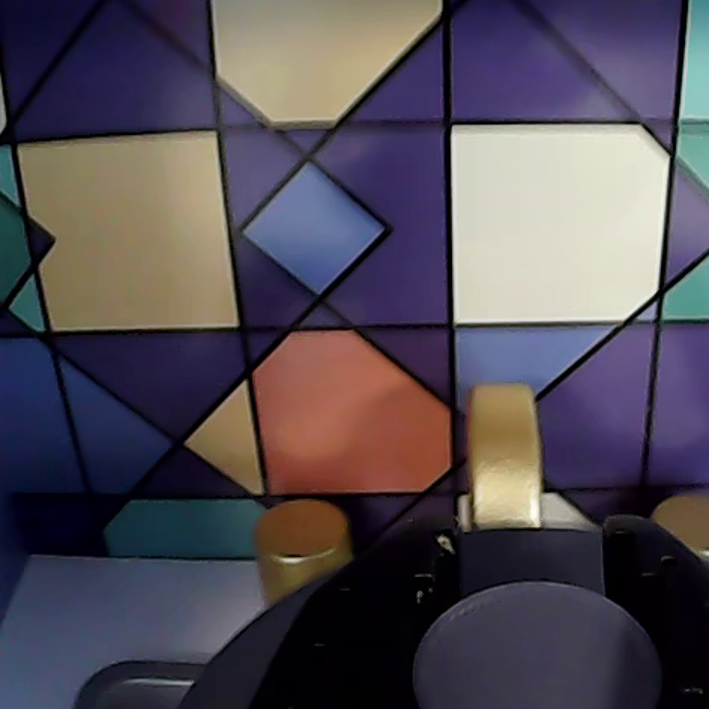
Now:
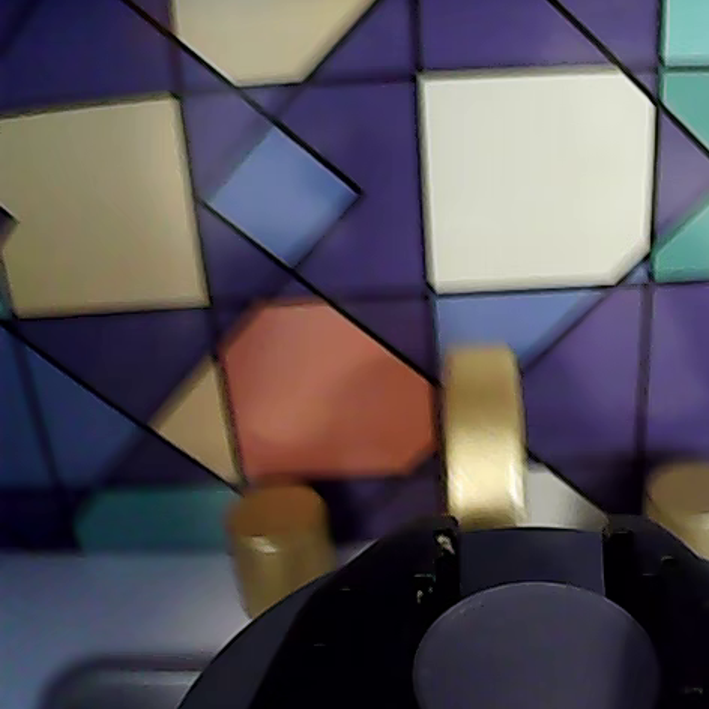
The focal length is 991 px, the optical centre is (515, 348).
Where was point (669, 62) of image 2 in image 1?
[683, 123]
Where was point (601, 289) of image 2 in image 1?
[611, 325]
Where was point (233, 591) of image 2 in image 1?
[258, 599]
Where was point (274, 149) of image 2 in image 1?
[307, 184]
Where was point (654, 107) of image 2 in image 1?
[669, 163]
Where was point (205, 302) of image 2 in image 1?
[235, 325]
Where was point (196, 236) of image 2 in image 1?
[230, 263]
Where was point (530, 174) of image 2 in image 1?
[550, 218]
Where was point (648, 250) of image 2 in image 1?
[657, 290]
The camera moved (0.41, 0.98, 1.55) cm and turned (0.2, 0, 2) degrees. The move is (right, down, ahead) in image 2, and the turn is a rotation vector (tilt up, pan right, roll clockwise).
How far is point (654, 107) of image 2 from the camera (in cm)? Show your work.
Same point in image 1: (669, 163)
Lens distortion: small
Corrected for the turn = (669, 163) rotated by (-0.2, 0, -2) degrees = (662, 161)
Parallax in y = 161 − 107 = 54 px
Pixels from centre = 161 − 348 = -187 px
Depth = (focal length × move down − pixels from centre × move ahead) / parallax = (991 × 0.98 − (-187) × 1.55) / 54 = (971.18 − (-289.85)) / 54 = 1261.03 / 54 = 23.4 cm
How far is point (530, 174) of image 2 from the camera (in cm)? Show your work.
Same point in image 1: (550, 218)
Lens distortion: small
Corrected for the turn = (550, 218) rotated by (-0.2, 0, -2) degrees = (545, 220)
Parallax in y = 220 − 174 = 46 px
Pixels from centre = 220 − 348 = -128 px
Depth = (focal length × move down − pixels from centre × move ahead) / parallax = (991 × 0.98 − (-128) × 1.55) / 46 = (971.18 − (-198.4)) / 46 = 1169.58 / 46 = 25.4 cm
